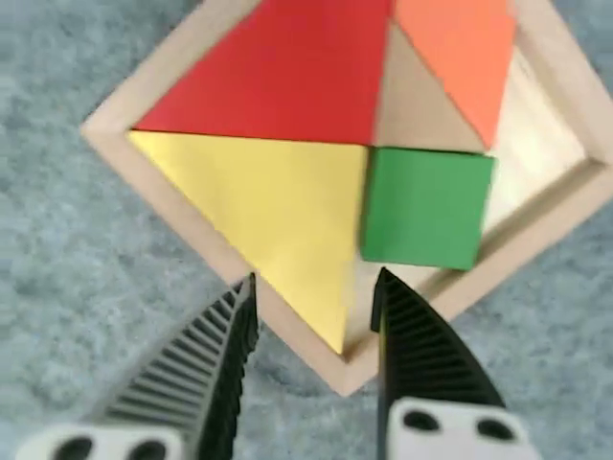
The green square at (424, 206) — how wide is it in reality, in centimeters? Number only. 3.7
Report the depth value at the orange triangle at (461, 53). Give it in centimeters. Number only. 12.2
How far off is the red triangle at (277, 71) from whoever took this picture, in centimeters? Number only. 12.3
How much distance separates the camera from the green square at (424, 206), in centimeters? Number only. 13.3
